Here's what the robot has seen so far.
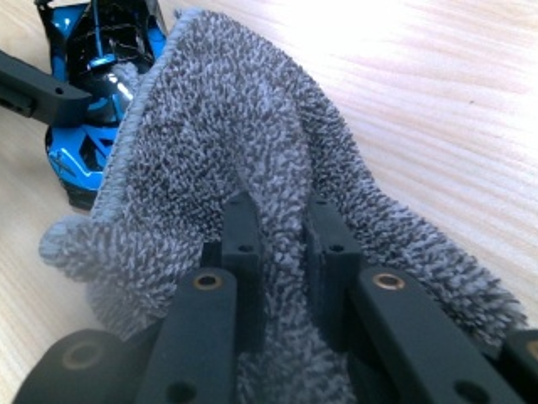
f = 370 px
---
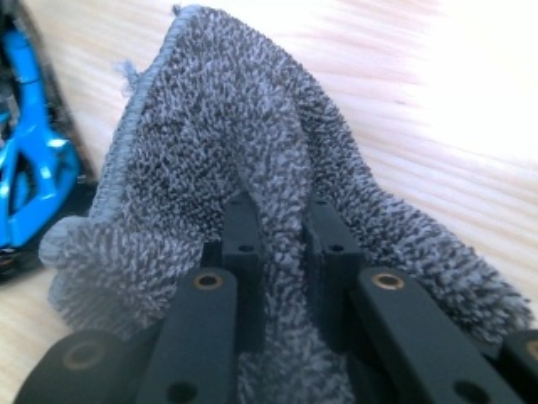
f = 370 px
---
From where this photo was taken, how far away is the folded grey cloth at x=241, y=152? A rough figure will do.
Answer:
9 centimeters.
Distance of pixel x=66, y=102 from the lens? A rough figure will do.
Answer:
15 centimeters.
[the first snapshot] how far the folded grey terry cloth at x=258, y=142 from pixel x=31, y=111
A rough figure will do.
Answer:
10 centimeters.
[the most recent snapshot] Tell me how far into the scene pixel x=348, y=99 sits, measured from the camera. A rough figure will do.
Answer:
16 centimeters.
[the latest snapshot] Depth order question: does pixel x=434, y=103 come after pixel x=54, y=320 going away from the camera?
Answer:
Yes.
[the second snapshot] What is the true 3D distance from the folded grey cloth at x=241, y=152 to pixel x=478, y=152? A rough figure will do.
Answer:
10 centimeters.
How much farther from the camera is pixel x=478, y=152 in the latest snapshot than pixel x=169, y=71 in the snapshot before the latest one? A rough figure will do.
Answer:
5 centimeters.
